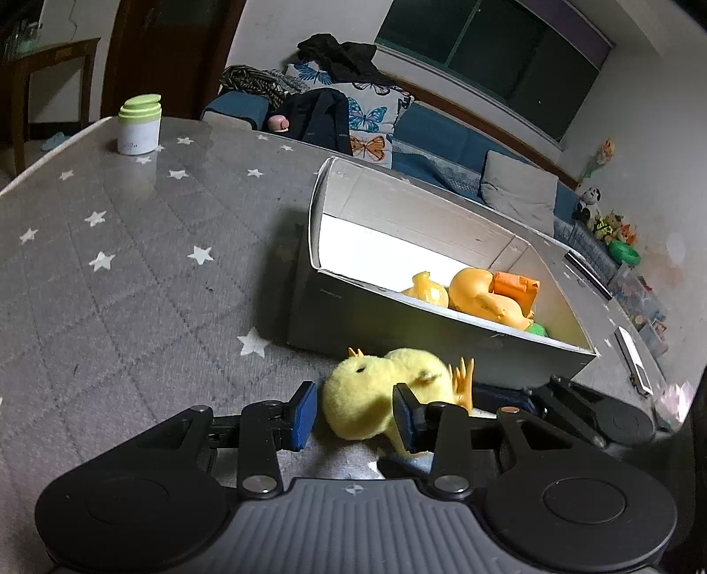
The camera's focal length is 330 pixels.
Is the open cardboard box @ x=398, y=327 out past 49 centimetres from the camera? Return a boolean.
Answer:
False
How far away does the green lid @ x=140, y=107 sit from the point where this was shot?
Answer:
Around 28.8 centimetres.
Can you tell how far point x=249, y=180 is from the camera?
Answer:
Around 36.4 centimetres.
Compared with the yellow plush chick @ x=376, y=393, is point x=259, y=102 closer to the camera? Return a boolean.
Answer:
False
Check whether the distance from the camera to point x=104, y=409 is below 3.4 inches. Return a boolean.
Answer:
False
